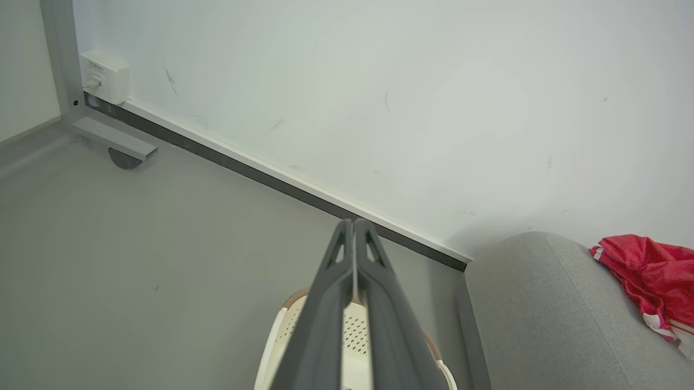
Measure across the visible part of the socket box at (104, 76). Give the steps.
Actual size ≈ 10.6 cm
Opposite edges: (104, 53), (104, 100)
Apparent size = 100 - 53 = 47 px
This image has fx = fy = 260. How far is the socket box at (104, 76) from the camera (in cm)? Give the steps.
Distance = focal length · actual size / apparent size = 260 · 10.6 / 47 = 58.6 cm
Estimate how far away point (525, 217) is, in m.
0.748
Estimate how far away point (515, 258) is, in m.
0.601
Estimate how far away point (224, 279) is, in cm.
53.9
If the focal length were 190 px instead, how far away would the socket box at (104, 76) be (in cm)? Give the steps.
Distance = focal length · actual size / apparent size = 190 · 10.6 / 47 = 42.9 cm
